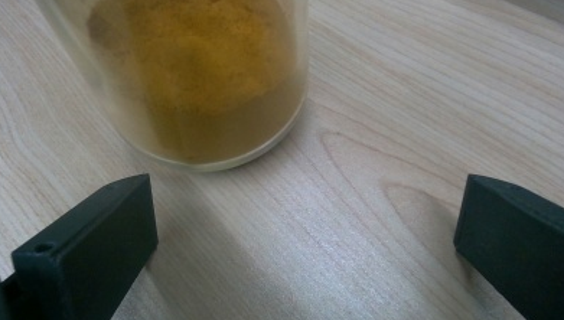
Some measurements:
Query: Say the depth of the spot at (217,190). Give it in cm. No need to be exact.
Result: around 12 cm
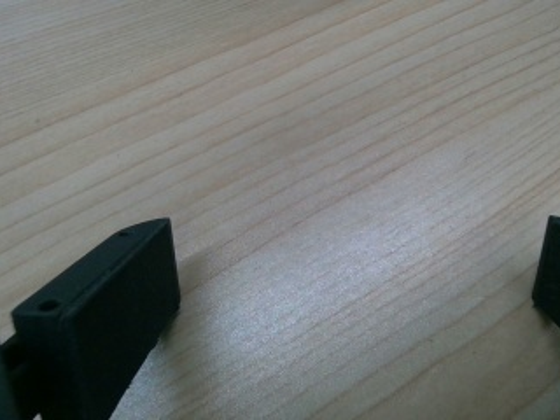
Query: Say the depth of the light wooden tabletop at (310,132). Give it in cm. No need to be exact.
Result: around 12 cm
